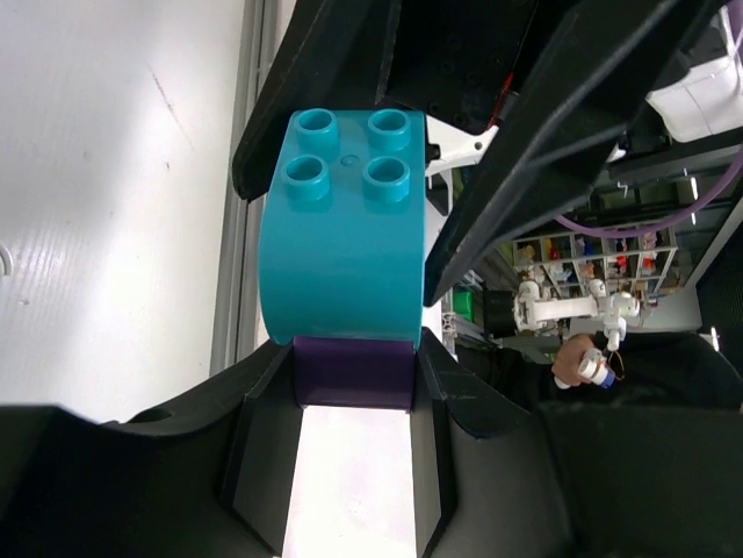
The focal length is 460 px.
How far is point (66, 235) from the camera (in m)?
0.271
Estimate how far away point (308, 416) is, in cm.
45.5
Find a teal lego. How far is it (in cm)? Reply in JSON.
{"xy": [341, 249], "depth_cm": 8.7}
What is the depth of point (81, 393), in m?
0.269
